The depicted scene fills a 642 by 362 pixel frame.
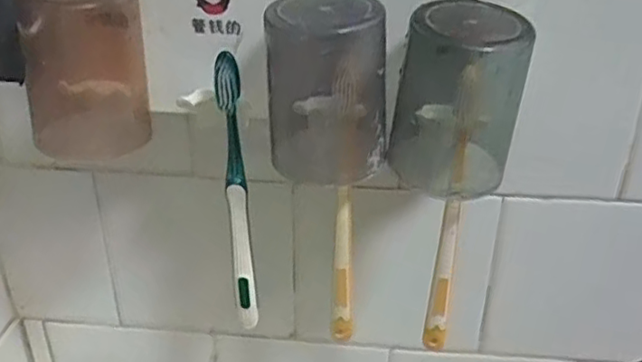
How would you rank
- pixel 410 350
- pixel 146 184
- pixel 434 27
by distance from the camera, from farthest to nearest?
1. pixel 410 350
2. pixel 146 184
3. pixel 434 27

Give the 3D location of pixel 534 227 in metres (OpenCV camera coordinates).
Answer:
(0.159, 0.035, 0.482)

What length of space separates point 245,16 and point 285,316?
288mm

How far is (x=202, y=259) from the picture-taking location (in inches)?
20.65

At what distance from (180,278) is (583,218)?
1.042ft

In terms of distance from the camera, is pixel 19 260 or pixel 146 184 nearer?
pixel 146 184

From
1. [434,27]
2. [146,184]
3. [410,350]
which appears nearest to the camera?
[434,27]

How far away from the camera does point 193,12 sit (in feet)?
1.139

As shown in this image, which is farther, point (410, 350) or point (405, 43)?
point (410, 350)

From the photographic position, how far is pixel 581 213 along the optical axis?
0.466 metres

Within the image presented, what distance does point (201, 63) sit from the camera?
0.362 metres

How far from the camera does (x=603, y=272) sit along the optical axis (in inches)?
19.64

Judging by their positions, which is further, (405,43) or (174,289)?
(174,289)

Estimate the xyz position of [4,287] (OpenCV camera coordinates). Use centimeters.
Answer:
(-27.3, 9.2, 56.0)

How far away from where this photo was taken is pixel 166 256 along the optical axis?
0.526 metres

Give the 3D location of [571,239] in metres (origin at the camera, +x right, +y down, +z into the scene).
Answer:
(0.187, 0.044, 0.485)

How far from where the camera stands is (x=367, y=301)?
530 mm

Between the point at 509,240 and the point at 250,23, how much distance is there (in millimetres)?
268

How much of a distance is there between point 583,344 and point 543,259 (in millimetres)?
91

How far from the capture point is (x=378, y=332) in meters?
0.541

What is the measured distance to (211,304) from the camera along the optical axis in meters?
0.544

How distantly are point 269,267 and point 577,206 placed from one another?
239 millimetres
